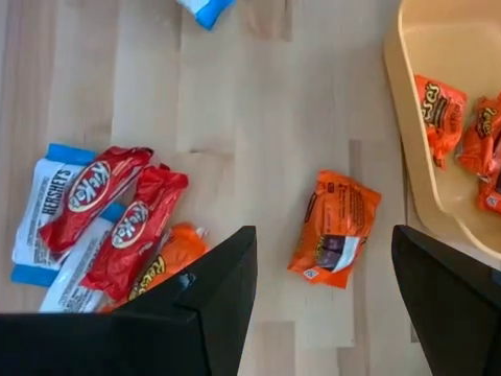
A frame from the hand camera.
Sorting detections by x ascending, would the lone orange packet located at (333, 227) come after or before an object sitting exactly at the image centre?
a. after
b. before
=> a. after
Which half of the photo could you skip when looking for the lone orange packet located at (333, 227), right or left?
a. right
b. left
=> b. left
